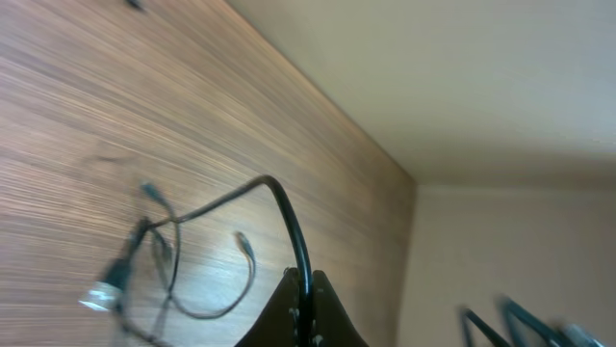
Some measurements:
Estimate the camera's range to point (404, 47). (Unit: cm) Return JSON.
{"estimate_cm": 51.1}
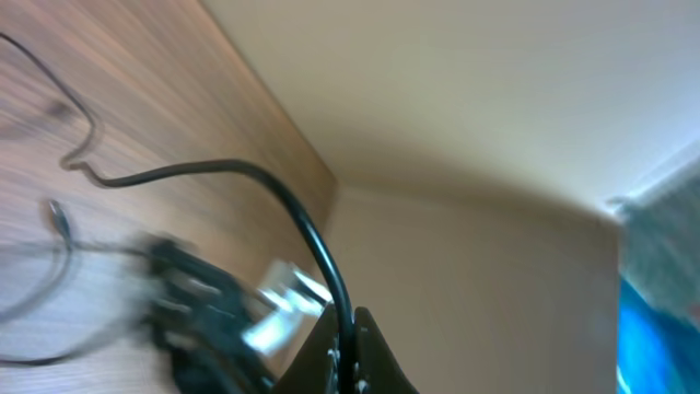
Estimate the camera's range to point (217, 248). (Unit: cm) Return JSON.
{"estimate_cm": 64.7}
